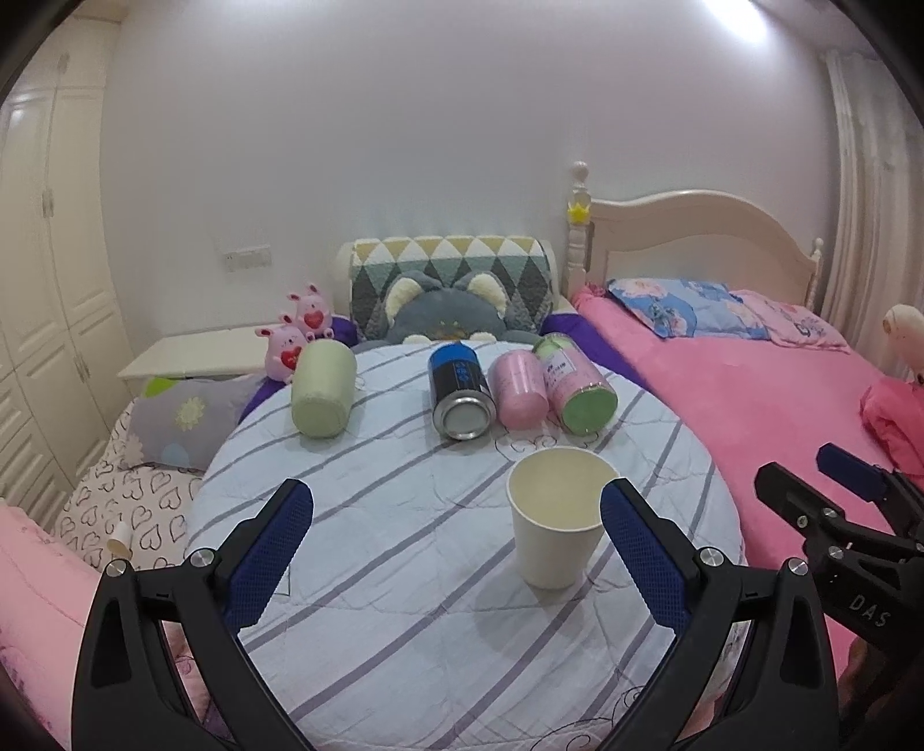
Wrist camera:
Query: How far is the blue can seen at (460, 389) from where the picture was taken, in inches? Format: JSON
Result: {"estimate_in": 13.7}
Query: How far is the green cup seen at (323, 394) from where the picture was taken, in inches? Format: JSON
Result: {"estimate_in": 13.6}
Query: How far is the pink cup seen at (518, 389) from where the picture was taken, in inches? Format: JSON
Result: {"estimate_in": 14.2}
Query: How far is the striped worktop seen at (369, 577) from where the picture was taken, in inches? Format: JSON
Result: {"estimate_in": 8.8}
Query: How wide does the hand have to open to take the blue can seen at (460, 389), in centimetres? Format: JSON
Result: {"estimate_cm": 5.9}
